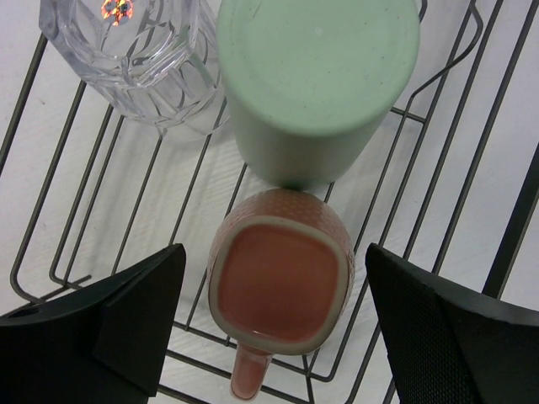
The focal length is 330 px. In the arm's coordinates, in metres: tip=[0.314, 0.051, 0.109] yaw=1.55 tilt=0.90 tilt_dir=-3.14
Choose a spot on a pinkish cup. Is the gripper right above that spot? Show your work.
Pinkish cup: pixel (280, 290)
Where the gripper would land: (273, 247)
Error right in the image ≈ 0.003 m
Error up in the image ≈ -0.013 m
Image right, in the arm's axes = (cos(yaw), sin(yaw)) = (cos(1.55), sin(1.55)) = (0.021, 1.000)
Image up, in the arm's axes = (-sin(yaw), cos(yaw)) = (-1.000, 0.021)
Move = error right × image right + error up × image up = 0.003 × (0.021, 1.000) + (-0.013) × (-1.000, 0.021) = (0.013, 0.003) m
Goal = tip + move = (0.314, 0.051) + (0.013, 0.003) = (0.327, 0.054) m
Distance to move = √(0.013² + 0.003²) = 0.013 m
Lined up (within 0.02 m)? 0.013 < 0.02, so yes
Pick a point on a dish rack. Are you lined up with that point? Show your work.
Dish rack: pixel (509, 231)
Where the gripper would land: (273, 247)
Error right in the image ≈ 0.103 m
Error up in the image ≈ 0.007 m
Image right, in the arm's axes = (cos(yaw), sin(yaw)) = (cos(1.55), sin(1.55)) = (0.021, 1.000)
Image up, in the arm's axes = (-sin(yaw), cos(yaw)) = (-1.000, 0.021)
Move = error right × image right + error up × image up = 0.103 × (0.021, 1.000) + 0.007 × (-1.000, 0.021) = (-0.005, 0.103) m
Goal = tip + move = (0.314, 0.051) + (-0.005, 0.103) = (0.309, 0.154) m
Distance to move = √((-0.005)² + 0.103²) = 0.103 m
Lined up (within 0.02 m)? 0.103 ≥ 0.02, so no
